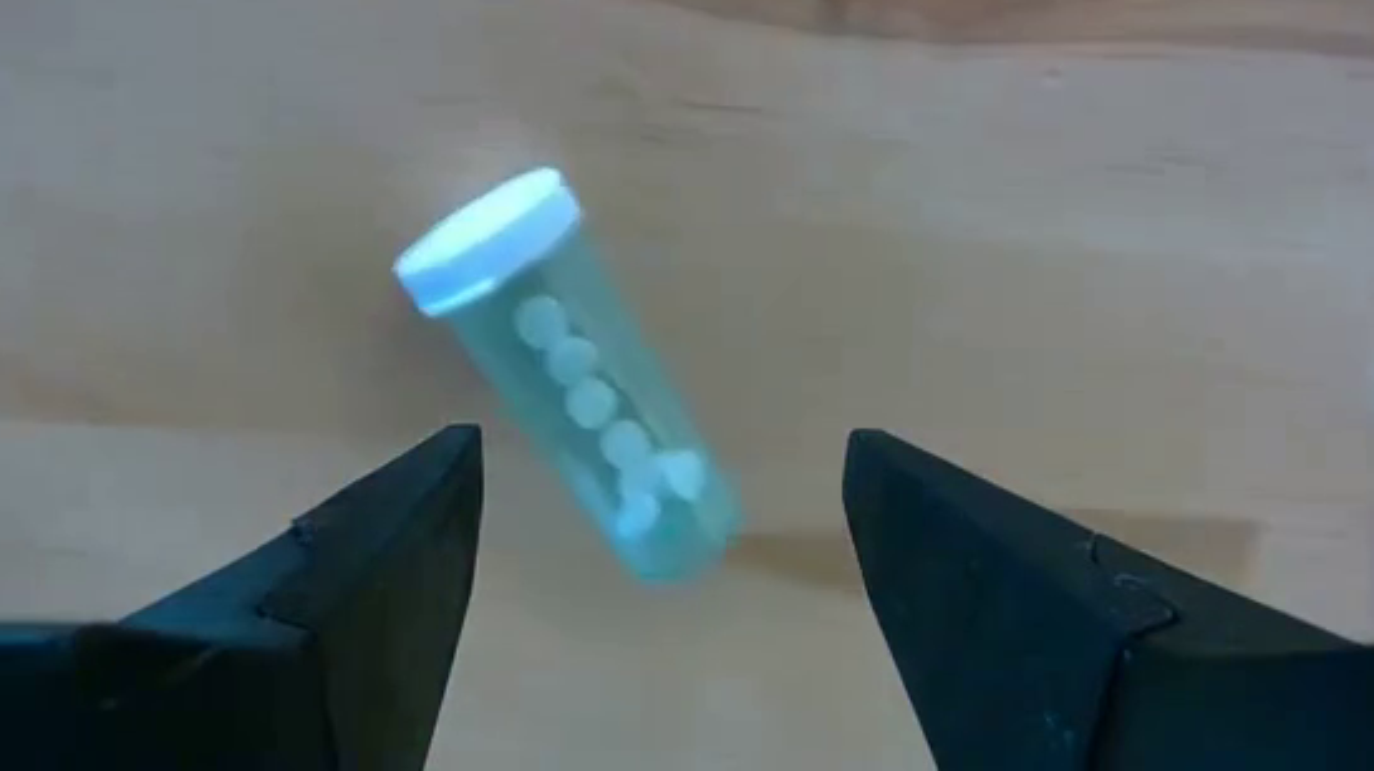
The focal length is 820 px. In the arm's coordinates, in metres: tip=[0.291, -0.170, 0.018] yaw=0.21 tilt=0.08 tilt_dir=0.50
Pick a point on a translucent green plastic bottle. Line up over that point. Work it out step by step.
Translucent green plastic bottle: pixel (603, 409)
Going straight down, the gripper lands at: (660, 406)
Error right in the picture: about -0.009 m
Error up in the picture: about 0.002 m
Picture right, in the arm's axes = (cos(yaw), sin(yaw)) = (cos(0.21), sin(0.21)) = (0.978, 0.208)
Picture up, in the arm's axes = (-sin(yaw), cos(yaw)) = (-0.208, 0.978)
Move = error right * picture right + error up * picture up = -0.009 * (0.978, 0.208) + 0.002 * (-0.208, 0.978) = (-0.009, 0.000) m
Goal = tip + move = (0.291, -0.170) + (-0.009, 0.000) = (0.282, -0.170) m
Distance to move = sqrt((-0.009)^2 + 0.000^2) = 0.009 m
Lined up before moving (within 0.02 m)? 0.009 < 0.02, so yes
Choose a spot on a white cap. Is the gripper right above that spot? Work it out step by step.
White cap: pixel (513, 225)
Going straight down, the gripper lands at: (660, 406)
Error right in the picture: about -0.021 m
Error up in the picture: about 0.030 m
Picture right, in the arm's axes = (cos(yaw), sin(yaw)) = (cos(0.21), sin(0.21)) = (0.978, 0.208)
Picture up, in the arm's axes = (-sin(yaw), cos(yaw)) = (-0.208, 0.978)
Move = error right * picture right + error up * picture up = -0.021 * (0.978, 0.208) + 0.030 * (-0.208, 0.978) = (-0.027, 0.025) m
Goal = tip + move = (0.291, -0.170) + (-0.027, 0.025) = (0.264, -0.145) m
Distance to move = sqrt((-0.027)^2 + 0.025^2) = 0.037 m
Lined up (within 0.02 m)? 0.037 >= 0.02, so no
